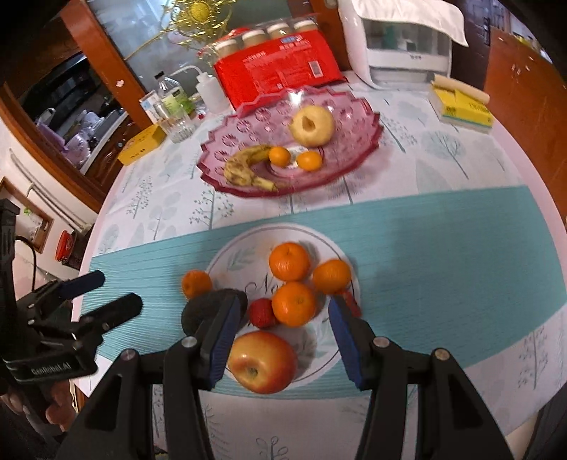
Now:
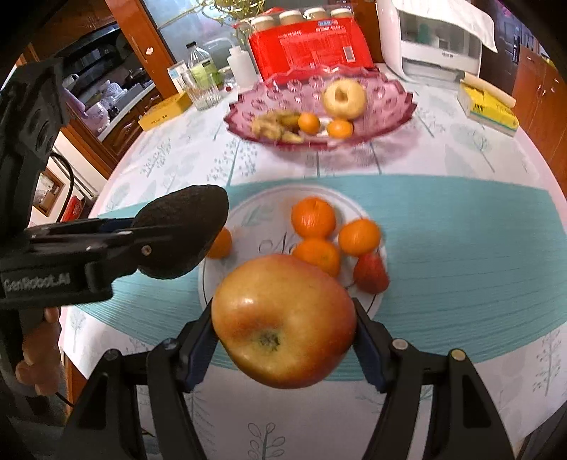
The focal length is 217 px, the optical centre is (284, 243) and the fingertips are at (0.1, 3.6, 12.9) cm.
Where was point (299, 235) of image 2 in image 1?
[278, 278]
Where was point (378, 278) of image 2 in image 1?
[350, 311]
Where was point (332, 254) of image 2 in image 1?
[306, 297]
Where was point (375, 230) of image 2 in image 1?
[347, 267]
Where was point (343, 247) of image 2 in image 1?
[318, 286]
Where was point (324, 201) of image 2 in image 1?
[297, 244]
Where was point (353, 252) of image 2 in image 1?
[326, 290]
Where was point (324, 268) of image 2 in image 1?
[299, 312]
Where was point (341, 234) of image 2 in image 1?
[315, 274]
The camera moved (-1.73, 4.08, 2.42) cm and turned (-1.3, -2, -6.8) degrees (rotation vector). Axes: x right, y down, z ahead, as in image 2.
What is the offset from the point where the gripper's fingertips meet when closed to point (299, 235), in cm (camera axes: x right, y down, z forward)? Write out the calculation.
Same point in image 1: (278, 278)
Lens distortion: small
With the camera's turn undone = (278, 278) rotated by (1.3, 2, 6.8) degrees = (282, 272)
Parallax in y = 272 - 235 = 37 px
Pixels from centre = 272 - 243 = 29 px
Depth = (focal length * move down - pixels from centre * move ahead) / parallax = (217 * 4.08 - 29 * 2.42) / 37 = (885.36 - 70.18) / 37 = 815.18 / 37 = 22.0 cm
Right of the camera = (x - centre x) * depth / focal length = (299 - 284) * 22.0 / 217 = 1.5 cm
Down from the camera = (y - centre y) * depth / focal length = (235 - 243) * 22.0 / 217 = -0.8 cm
From the fingertips = (right, down, depth) - fingertips = (1.5, -0.8, 22.0) - (0.1, 3.6, 12.9) = (1.4, -4.4, 9.1) cm
Between the fingers? no
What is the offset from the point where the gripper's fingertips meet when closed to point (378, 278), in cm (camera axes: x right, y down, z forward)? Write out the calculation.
Same point in image 1: (350, 311)
Lens distortion: too large to triangulate
Depth by eye: about 16.4 cm
Right of the camera: about 7.7 cm
Down from the camera: about 2.9 cm
From the fingertips = (right, down, depth) - fingertips = (7.7, 2.9, 16.4) - (0.1, 3.6, 12.9) = (7.6, -0.7, 3.5) cm
Between the fingers? no
